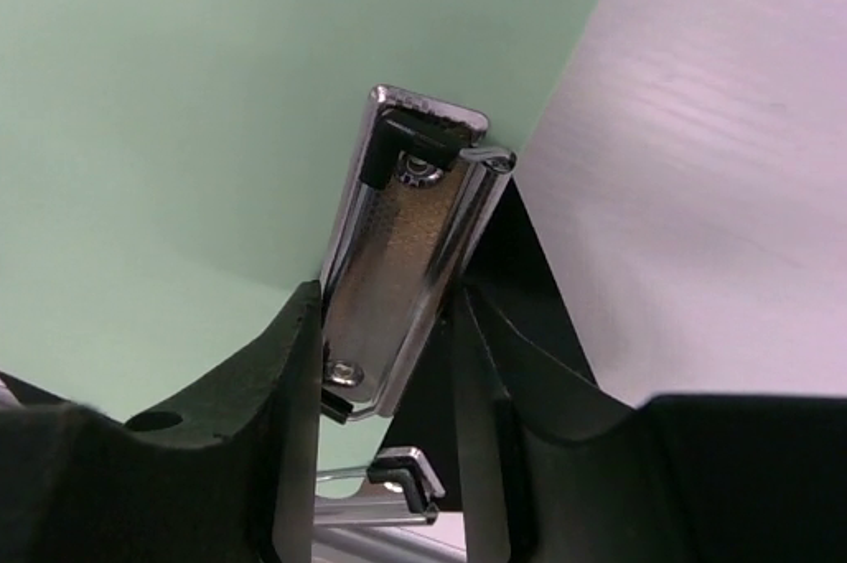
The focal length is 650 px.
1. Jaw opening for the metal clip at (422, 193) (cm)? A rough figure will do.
3 cm
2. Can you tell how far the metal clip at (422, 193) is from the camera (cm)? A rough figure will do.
13 cm
